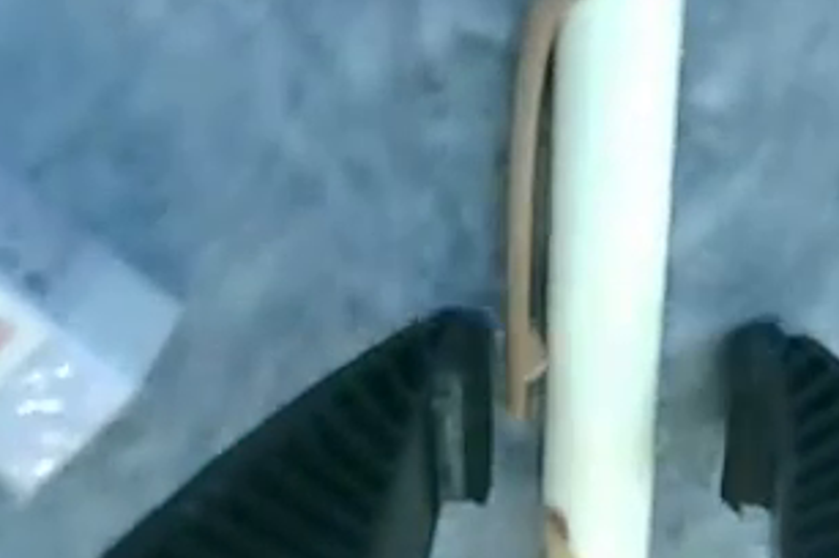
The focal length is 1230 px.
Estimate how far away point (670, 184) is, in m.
0.12
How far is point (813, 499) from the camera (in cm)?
9.6
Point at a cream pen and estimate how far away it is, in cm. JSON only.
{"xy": [605, 211], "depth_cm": 11.2}
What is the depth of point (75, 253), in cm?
11.5
